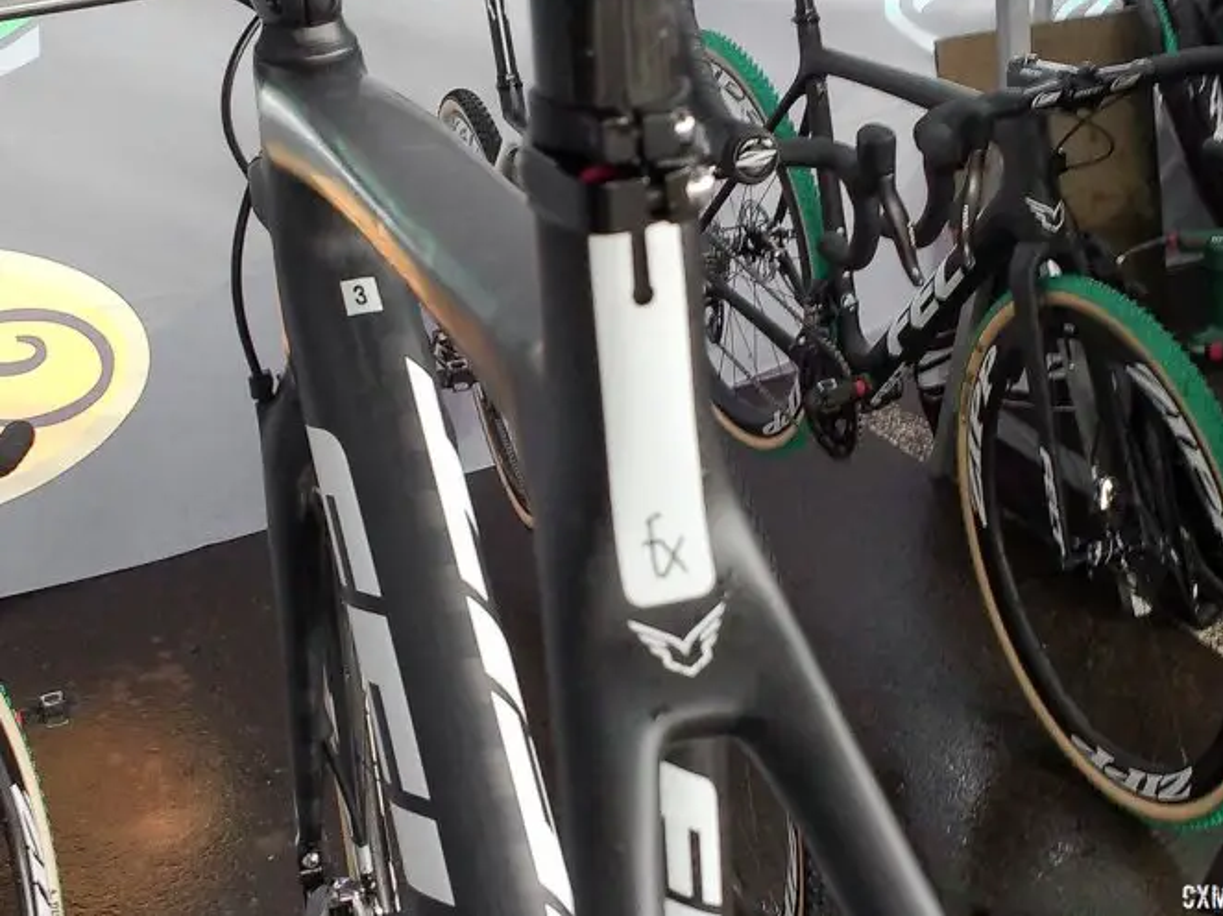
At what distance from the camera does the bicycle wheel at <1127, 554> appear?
About 7.7 ft

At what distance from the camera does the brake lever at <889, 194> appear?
About 7.3 ft

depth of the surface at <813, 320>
About 8.8 ft

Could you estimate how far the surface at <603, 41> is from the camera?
About 3.9 ft

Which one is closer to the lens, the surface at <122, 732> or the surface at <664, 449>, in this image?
The surface at <664, 449>

